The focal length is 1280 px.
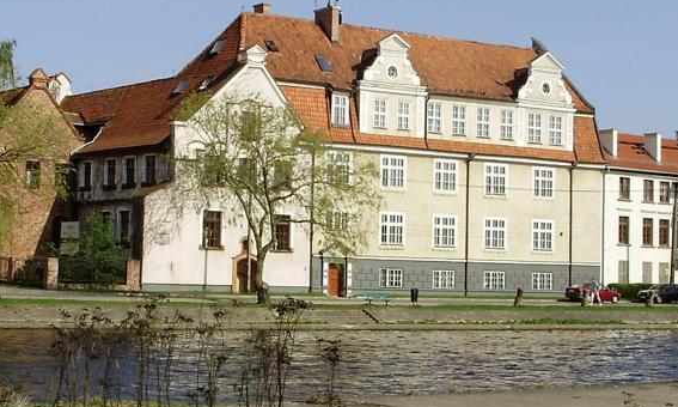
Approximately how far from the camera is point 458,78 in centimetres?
7637

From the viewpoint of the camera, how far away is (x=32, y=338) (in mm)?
38994

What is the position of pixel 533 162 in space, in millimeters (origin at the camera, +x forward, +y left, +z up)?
(77041, -11601, 2458)

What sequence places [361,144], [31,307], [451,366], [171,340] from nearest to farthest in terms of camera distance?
1. [171,340]
2. [451,366]
3. [31,307]
4. [361,144]

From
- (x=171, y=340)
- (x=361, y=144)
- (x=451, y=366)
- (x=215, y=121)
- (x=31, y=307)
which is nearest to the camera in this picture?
(x=171, y=340)

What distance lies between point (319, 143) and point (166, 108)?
44.6ft

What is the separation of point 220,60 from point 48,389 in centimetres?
4894

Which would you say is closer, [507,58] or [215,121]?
[215,121]

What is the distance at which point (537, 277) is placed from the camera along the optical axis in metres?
77.4

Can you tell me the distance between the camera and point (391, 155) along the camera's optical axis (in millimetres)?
72032

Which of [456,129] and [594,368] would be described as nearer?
[594,368]

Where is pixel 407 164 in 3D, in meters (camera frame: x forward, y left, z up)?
(72.57, -3.83, 2.19)

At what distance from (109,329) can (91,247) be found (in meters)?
53.4

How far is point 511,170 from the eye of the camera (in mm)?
76300

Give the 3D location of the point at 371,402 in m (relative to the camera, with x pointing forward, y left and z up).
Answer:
(18.80, -0.47, -2.91)

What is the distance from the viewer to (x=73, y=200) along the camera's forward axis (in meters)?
72.4

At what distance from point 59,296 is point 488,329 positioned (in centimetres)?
1811

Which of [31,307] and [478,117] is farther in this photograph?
[478,117]

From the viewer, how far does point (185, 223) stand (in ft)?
210

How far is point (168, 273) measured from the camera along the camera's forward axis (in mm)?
63014

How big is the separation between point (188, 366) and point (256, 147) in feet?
94.4

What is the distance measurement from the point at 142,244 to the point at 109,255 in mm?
1800

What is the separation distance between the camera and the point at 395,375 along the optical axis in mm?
28189
